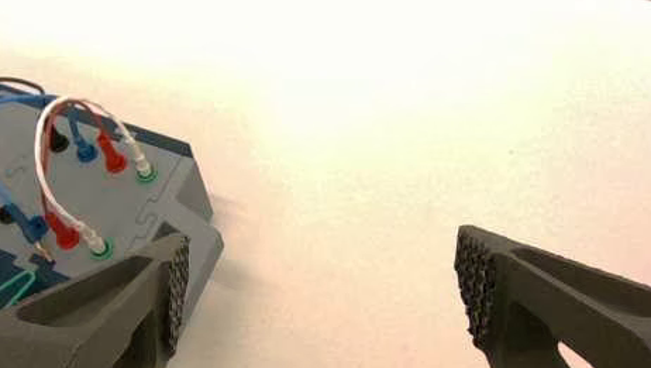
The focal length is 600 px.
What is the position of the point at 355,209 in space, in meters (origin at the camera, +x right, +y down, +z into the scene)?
(0.022, 0.019, 0.464)

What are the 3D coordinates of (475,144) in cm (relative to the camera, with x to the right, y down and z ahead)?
(12.0, -3.3, 49.4)

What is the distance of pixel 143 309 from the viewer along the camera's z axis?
0.093 metres

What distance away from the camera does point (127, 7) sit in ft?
1.884

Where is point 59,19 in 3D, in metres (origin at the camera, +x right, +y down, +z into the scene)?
(-0.264, -0.164, 0.568)

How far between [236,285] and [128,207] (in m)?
0.107

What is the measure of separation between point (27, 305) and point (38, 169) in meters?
0.248

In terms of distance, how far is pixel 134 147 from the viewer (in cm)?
36.1

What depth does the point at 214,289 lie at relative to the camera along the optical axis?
0.430 meters

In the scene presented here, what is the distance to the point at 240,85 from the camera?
0.525 meters

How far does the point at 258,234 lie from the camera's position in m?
0.452

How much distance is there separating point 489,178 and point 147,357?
409 mm

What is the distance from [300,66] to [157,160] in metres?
0.201

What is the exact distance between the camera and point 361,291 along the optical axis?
16.99 inches

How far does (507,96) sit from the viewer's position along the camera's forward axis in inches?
20.43

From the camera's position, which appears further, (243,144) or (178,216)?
(243,144)

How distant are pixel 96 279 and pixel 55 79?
494mm

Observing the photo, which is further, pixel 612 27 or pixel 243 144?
pixel 612 27

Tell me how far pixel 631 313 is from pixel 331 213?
38.0 centimetres

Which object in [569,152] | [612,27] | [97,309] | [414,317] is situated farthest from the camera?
[612,27]

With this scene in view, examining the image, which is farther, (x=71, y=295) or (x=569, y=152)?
(x=569, y=152)

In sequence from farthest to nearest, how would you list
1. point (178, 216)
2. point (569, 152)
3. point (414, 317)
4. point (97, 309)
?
point (569, 152) > point (414, 317) > point (178, 216) > point (97, 309)

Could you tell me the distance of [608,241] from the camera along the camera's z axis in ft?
1.480
